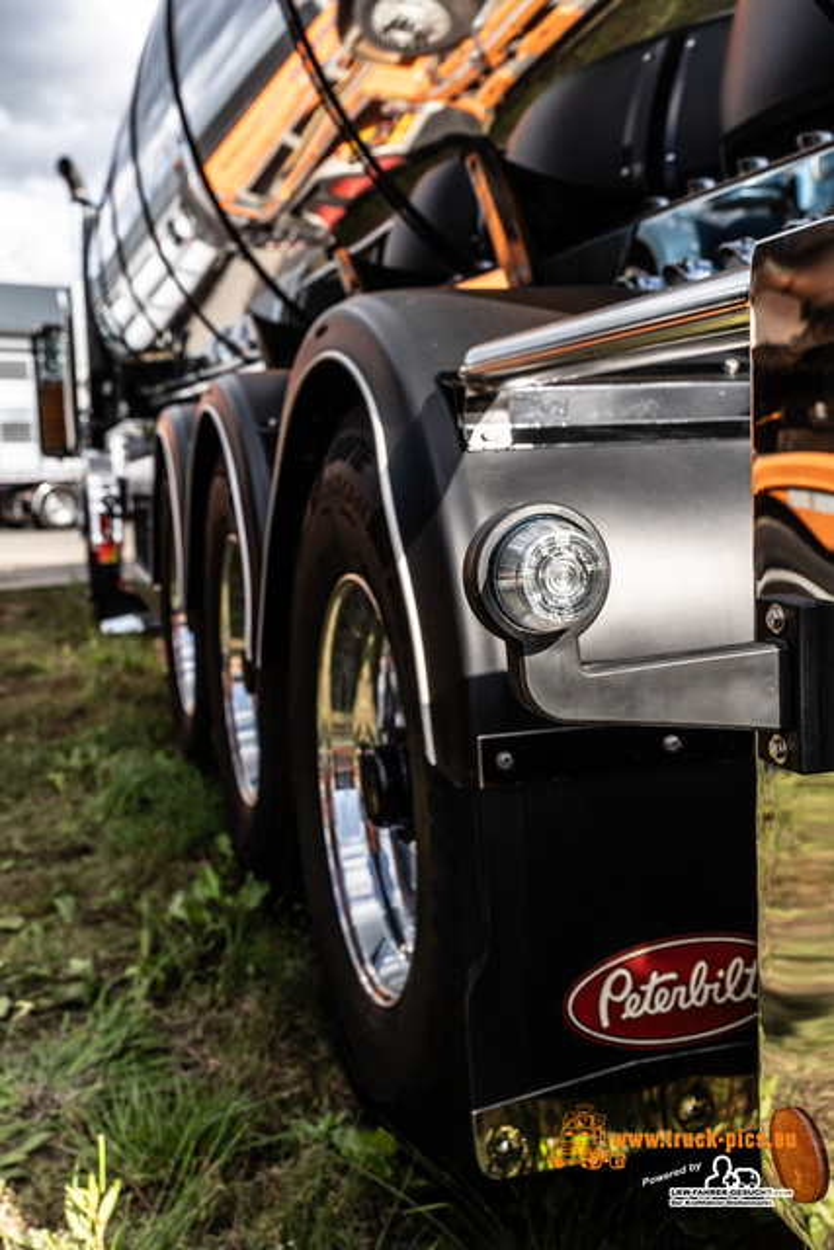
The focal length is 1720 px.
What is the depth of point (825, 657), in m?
1.275
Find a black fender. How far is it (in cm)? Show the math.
Location: (504, 737)
Opposite edges: (422, 291), (633, 1118)
Size in pixels = sqrt((633 - 422)^2 + (1118 - 291)^2) = 853 px
Physical size ≈ 86.3 cm
Depth = focal length * physical size / size in pixels = 1720 * 86.3 / 853 = 174.0 cm
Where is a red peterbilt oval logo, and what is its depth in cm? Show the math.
Location: (668, 993)
Opposite edges: (565, 1014), (754, 973)
Size in pixels = sqrt((754 - 565)^2 + (1014 - 973)^2) = 193 px
Physical size ≈ 19.6 cm
Depth = focal length * physical size / size in pixels = 1720 * 19.6 / 193 = 174.7 cm
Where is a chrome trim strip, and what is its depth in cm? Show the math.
Location: (616, 331)
Opposite edges: (461, 370), (747, 295)
Size in pixels = sqrt((747 - 461)^2 + (370 - 295)^2) = 296 px
Physical size ≈ 25.5 cm
Depth = focal length * physical size / size in pixels = 1720 * 25.5 / 296 = 148.2 cm
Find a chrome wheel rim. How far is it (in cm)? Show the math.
Location: (348, 795)
Opposite edges: (348, 577), (383, 1002)
Size in pixels = sqrt((383 - 348)^2 + (1002 - 577)^2) = 426 px
Physical size ≈ 57.1 cm
Depth = focal length * physical size / size in pixels = 1720 * 57.1 / 426 = 230.5 cm
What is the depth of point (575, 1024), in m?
1.720
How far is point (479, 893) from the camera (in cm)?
172.3
